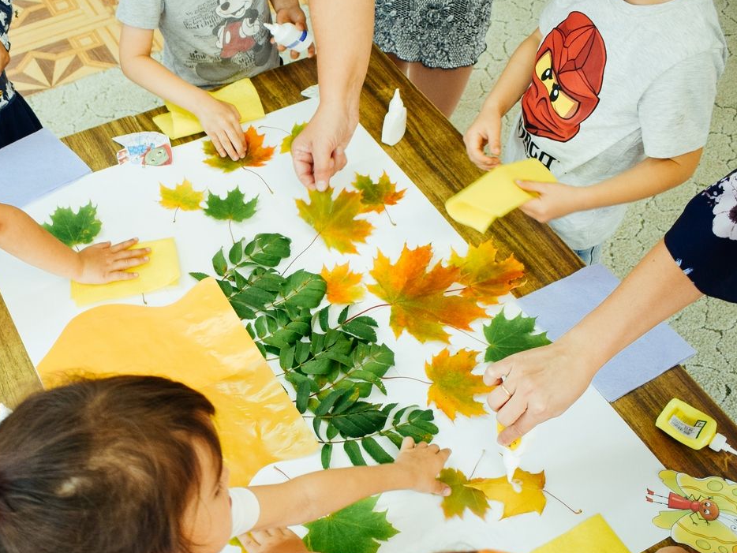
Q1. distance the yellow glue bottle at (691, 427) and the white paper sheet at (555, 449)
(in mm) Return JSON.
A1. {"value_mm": 154}

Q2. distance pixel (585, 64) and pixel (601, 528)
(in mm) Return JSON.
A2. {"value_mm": 659}

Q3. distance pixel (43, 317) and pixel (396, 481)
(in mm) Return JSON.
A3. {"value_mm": 497}

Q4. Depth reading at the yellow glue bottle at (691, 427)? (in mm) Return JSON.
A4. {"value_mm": 1185}

